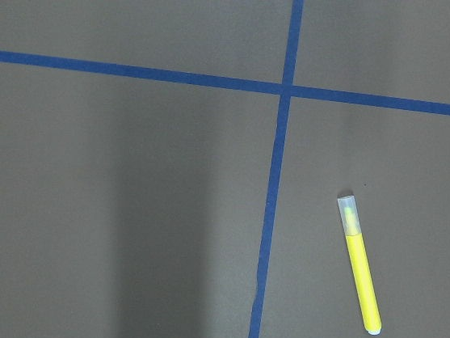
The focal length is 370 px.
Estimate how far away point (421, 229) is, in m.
0.343
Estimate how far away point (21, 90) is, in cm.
33.6
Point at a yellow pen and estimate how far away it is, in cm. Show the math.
Position in the image: (359, 264)
Edges: (344, 194), (374, 334)
Apparent span = sqrt((374 - 344)^2 + (334 - 194)^2) = 143 px
Physical span ≈ 13.4 cm
Depth = focal length * physical span / apparent span = 370 * 13.4 / 143 = 34.7 cm
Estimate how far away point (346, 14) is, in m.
0.329
